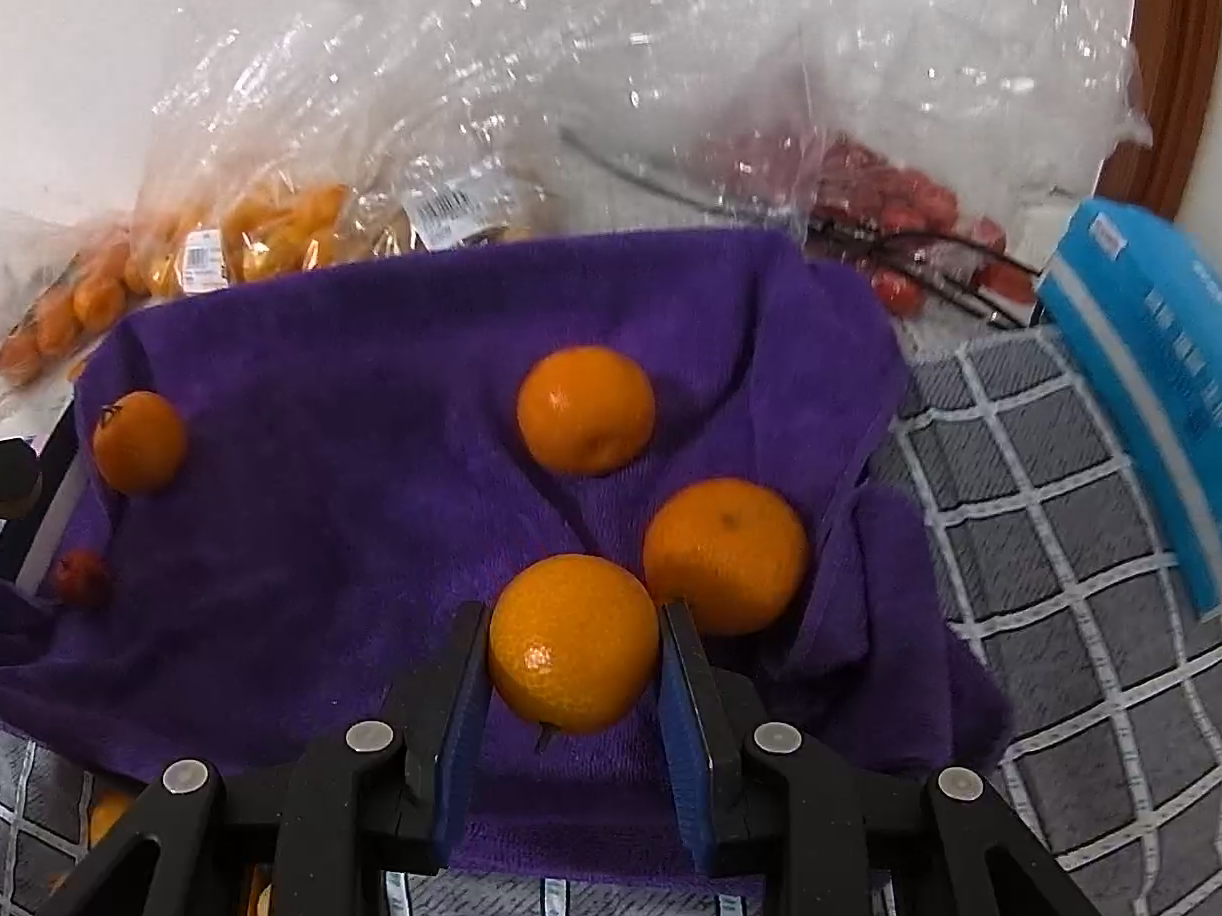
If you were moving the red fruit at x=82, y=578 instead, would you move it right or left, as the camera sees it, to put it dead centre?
right
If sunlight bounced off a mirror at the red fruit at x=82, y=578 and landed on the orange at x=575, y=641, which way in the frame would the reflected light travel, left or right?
right
